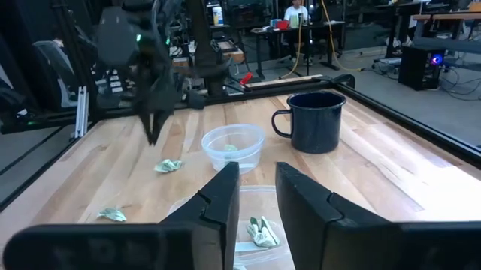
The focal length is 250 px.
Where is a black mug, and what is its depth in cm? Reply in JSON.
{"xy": [321, 131], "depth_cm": 41.6}
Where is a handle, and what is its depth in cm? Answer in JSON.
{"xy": [282, 112], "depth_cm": 45.6}
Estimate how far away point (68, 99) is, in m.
0.751
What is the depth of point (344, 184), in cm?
35.5
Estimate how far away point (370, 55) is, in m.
4.344
